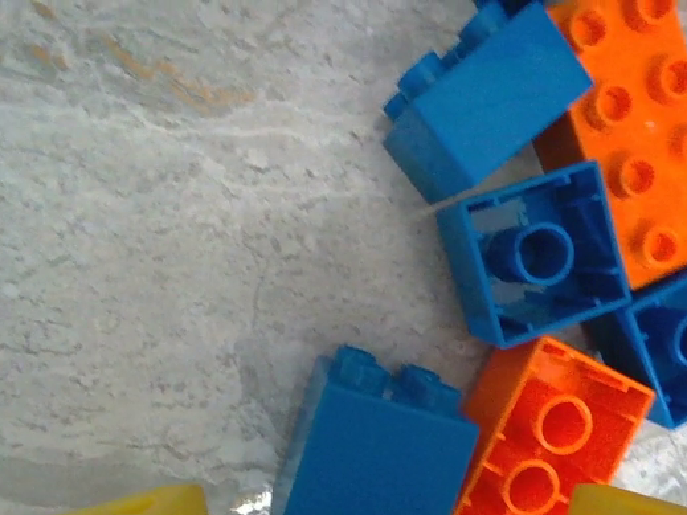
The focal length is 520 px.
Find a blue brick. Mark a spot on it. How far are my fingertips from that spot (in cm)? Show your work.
Where the fingertips would meet: pixel (386, 513), depth ≈ 9.3 cm
Blue brick: pixel (469, 106), depth ≈ 9.4 cm
Forward = object depth - fingertip depth = 9.4 - 9.3 = 0.1 cm
Right of the fingertips ≈ 1.5 cm
Down from the fingertips ≈ -7.3 cm
Total distance = sqrt(forward^2 + right^2 + down^2) = sqrt(0.1^2 + 1.5^2 + (-7.3)^2) = 7.5 cm
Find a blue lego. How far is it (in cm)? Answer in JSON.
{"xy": [368, 482], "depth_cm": 9.9}
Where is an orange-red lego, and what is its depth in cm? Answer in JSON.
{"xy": [642, 122], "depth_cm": 11.2}
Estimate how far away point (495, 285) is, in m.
0.119
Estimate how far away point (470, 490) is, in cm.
11.5
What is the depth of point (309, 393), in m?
0.117
